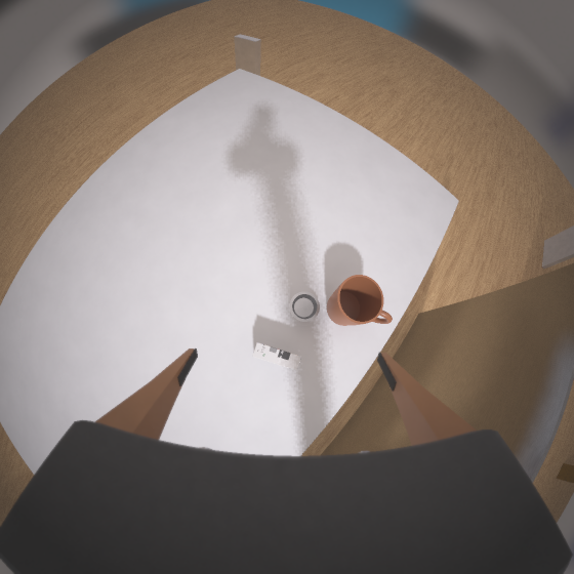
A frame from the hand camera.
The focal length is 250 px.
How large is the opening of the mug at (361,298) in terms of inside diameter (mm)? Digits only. 69
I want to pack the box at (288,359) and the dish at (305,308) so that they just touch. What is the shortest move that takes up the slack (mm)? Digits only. 58
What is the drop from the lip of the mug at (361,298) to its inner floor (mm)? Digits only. 85
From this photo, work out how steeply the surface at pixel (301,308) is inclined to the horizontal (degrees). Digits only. 1
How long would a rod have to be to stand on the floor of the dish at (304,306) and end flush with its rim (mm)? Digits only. 11
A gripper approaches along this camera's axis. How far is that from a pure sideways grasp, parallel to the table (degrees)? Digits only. 76
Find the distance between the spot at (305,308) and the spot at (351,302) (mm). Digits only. 84
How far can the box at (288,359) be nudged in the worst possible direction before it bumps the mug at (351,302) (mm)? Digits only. 84
